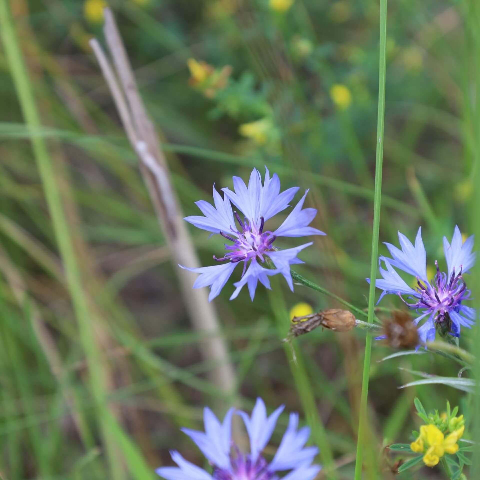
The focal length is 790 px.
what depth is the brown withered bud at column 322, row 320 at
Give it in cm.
22.2

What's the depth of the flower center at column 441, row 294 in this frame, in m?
0.249

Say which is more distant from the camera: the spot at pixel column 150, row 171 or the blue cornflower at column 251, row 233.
spot at pixel column 150, row 171

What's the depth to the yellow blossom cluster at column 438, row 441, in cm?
22.4

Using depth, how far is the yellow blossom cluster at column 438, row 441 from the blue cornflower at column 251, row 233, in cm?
8.4

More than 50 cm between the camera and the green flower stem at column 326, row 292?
nope

